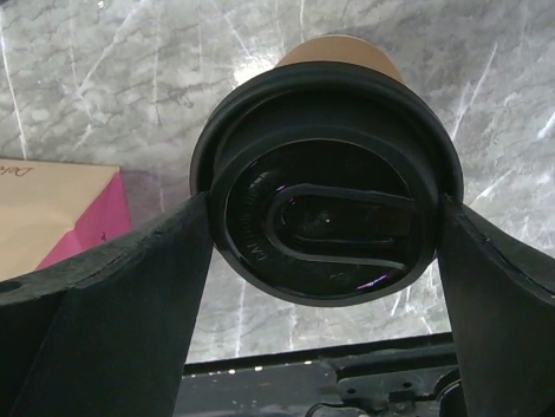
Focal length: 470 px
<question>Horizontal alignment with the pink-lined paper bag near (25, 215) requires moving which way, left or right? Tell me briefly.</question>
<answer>left</answer>
